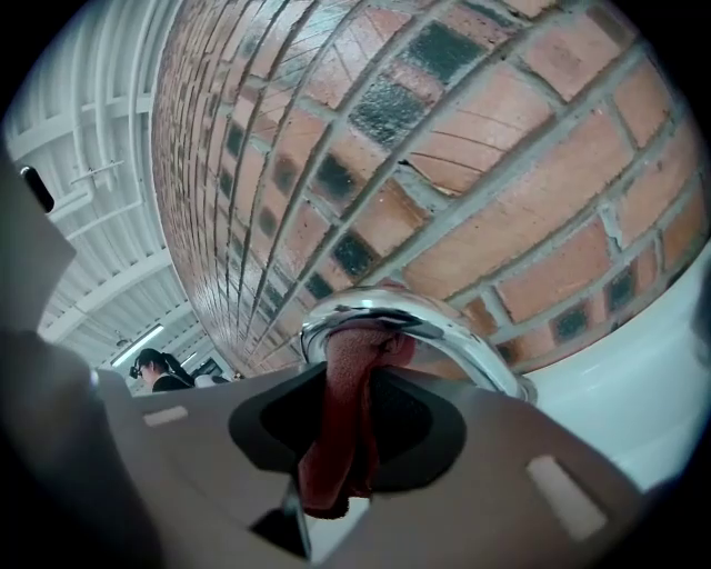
Operator: distance from camera to the cloth near x=342, y=428 in inches?
Robot: About 3.1 in
Operator: Distance of the spot at pixel x=356, y=371 from the lens in inches?
Robot: About 3.6 in
Operator: depth check: the spot at pixel x=423, y=240 vs the spot at pixel x=351, y=338, which is farther
Robot: The spot at pixel x=423, y=240
Operator: Work out whether the spot at pixel x=447, y=283 or the spot at pixel x=350, y=301 is the more distant one.
Robot: The spot at pixel x=447, y=283
